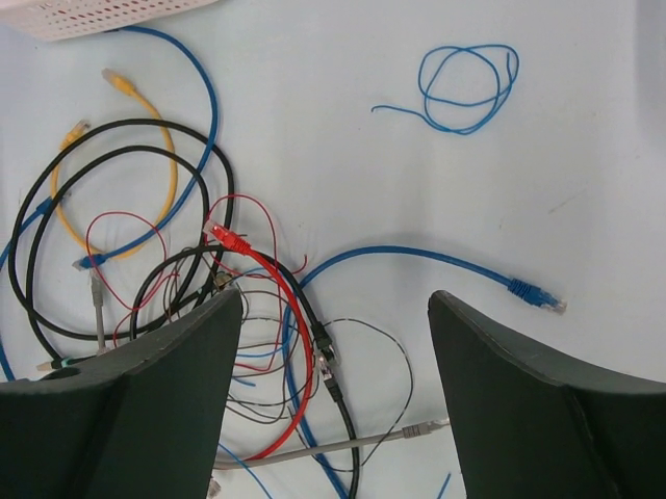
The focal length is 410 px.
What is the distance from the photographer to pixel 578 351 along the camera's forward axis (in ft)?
1.03

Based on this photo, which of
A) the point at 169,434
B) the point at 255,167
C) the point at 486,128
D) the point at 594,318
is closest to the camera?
the point at 169,434

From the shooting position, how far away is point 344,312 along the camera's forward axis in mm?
369

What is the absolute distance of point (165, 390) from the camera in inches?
3.37

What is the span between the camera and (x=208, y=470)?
0.11m

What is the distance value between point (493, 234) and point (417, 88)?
0.479 feet

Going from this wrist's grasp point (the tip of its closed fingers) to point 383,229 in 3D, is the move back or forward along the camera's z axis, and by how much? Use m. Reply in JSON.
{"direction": "forward", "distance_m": 0.215}

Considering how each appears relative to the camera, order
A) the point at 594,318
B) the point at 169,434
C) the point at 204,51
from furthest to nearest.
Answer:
the point at 204,51 > the point at 594,318 > the point at 169,434

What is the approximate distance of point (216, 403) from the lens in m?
0.12

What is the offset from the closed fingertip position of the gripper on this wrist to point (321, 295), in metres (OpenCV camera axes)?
(-0.014, 0.023, 0.228)

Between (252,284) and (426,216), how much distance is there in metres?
0.18

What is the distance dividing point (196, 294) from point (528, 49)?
14.76 inches

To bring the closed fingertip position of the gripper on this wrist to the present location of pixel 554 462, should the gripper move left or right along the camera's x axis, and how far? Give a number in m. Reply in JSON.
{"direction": "right", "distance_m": 0.037}

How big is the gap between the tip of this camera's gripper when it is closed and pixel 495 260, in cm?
22.8

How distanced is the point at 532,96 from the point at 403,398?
27.7 cm

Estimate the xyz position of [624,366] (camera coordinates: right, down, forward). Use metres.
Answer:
(0.217, 0.087, 0.304)

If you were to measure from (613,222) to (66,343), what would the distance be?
56.0cm

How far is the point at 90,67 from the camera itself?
476 millimetres

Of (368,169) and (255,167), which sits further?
(255,167)

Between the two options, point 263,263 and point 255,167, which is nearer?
point 263,263

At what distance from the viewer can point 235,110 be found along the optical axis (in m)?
0.41

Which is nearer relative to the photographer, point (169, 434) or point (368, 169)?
point (169, 434)

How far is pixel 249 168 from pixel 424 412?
0.917 feet

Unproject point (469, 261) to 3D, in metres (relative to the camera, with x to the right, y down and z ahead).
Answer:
(0.111, 0.008, 0.341)

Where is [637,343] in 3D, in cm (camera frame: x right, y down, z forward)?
(22.6, 6.9, 30.3)

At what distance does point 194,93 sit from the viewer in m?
0.43

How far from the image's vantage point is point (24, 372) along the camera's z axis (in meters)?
0.48
